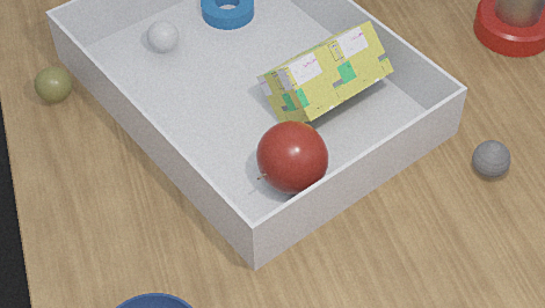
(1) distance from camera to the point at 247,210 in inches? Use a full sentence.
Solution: The range from the camera to the point at 247,210 is 34.5 in.
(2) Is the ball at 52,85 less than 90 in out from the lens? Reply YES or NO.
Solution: YES
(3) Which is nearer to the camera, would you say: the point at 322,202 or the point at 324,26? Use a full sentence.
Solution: Of the point at 322,202 and the point at 324,26, the shallower in depth is the point at 322,202.
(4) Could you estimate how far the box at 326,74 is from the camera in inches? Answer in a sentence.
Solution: The distance from the camera to the box at 326,74 comes out to 35.3 in.
